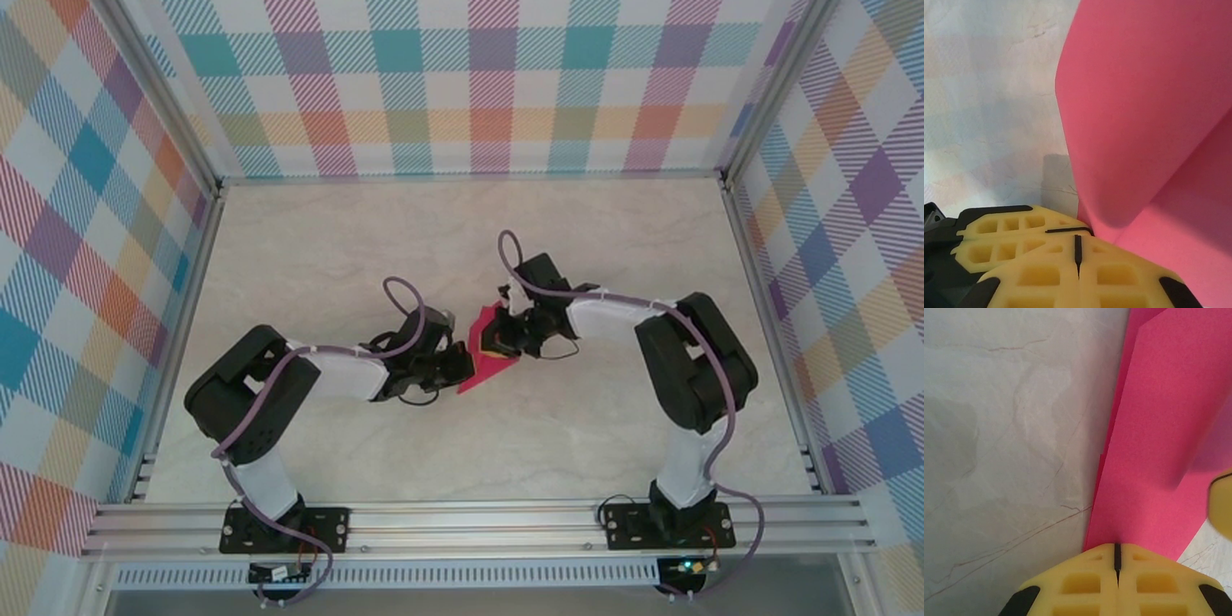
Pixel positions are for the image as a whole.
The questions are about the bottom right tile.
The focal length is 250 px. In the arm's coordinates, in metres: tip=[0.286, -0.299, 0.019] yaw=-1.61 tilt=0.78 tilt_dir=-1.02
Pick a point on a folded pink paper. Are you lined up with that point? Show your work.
Folded pink paper: at (1171, 436)
Where the gripper would land, going straight down: (1112, 555)
Error right in the image ≈ 0.029 m
Error up in the image ≈ 0.045 m
Image right, in the arm's axes = (cos(yaw), sin(yaw)) = (cos(-1.61), sin(-1.61)) = (-0.039, -0.999)
Image up, in the arm's axes = (-sin(yaw), cos(yaw)) = (0.999, -0.039)
Move = error right · image right + error up · image up = 0.029 · (-0.039, -0.999) + 0.045 · (0.999, -0.039) = (0.044, -0.031) m
Target = tip + move = (0.286, -0.299) + (0.044, -0.031) = (0.330, -0.330) m
Length of the move = √(0.044² + (-0.031)²) = 0.054 m
Lined up (within 0.02 m)? 0.054 ≥ 0.02, so no
